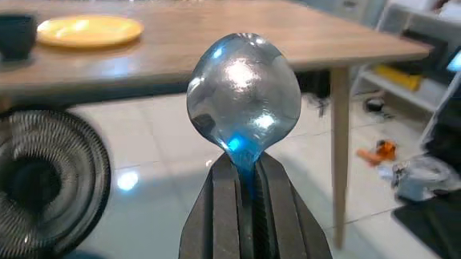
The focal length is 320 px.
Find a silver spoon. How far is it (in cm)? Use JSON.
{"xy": [244, 91], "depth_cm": 11.2}
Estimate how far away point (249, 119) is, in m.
0.107
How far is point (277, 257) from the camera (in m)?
0.066
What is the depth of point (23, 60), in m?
0.517
